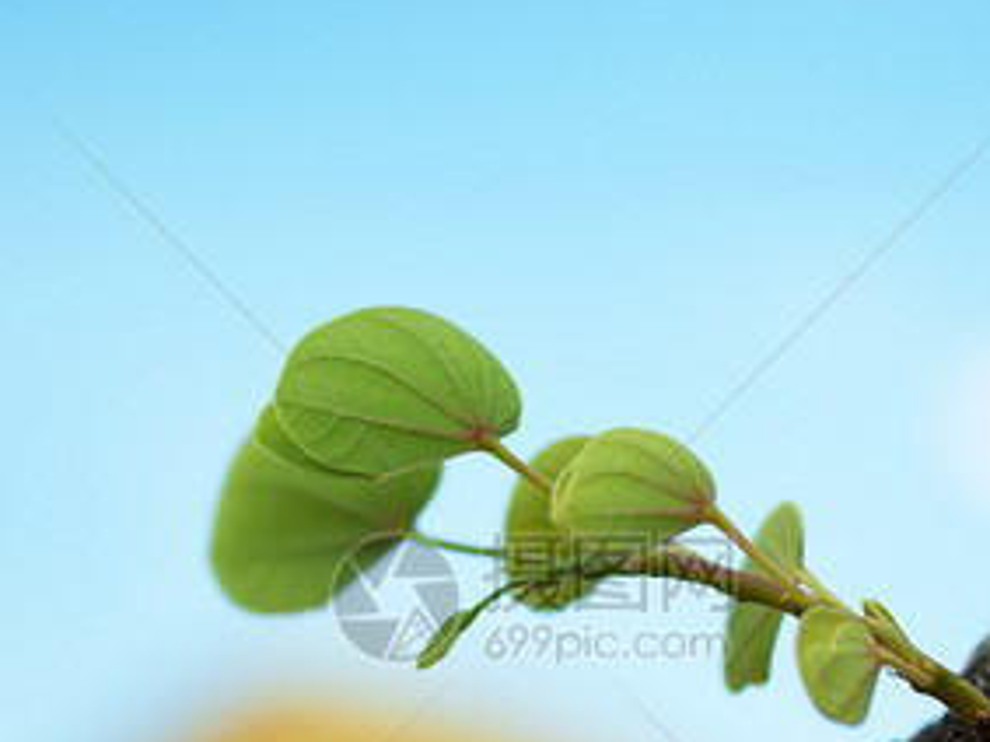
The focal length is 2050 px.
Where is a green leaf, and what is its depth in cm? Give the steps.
Location: (393, 393)
Opposite edges: (274, 393), (515, 390)
Span in pixels = sqrt((515 - 274)^2 + (393 - 390)^2) = 241 px
Real span: about 3.1 cm
Distance from the camera = focal length * real span / span in pixels = 2050 * 3.1 / 241 = 26.4 cm
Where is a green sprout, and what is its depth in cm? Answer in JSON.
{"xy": [554, 519], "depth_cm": 25.0}
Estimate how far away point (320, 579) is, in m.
0.311
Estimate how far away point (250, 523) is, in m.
0.303
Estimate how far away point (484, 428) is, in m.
0.272
